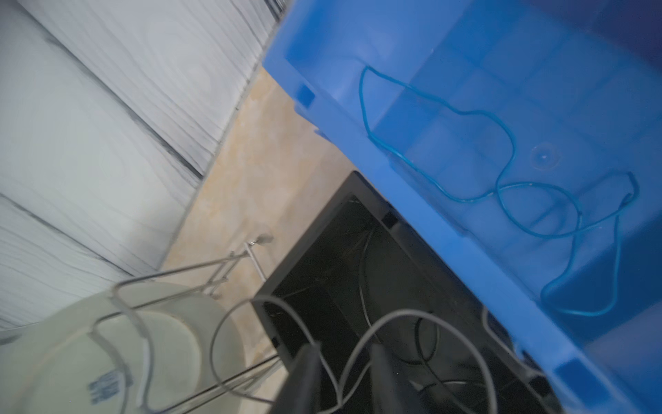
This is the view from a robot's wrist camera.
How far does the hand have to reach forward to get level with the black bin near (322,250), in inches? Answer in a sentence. The along-axis distance from the fingertips to the black bin near (322,250) works out to 3.0 inches.
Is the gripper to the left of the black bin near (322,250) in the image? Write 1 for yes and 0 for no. 0
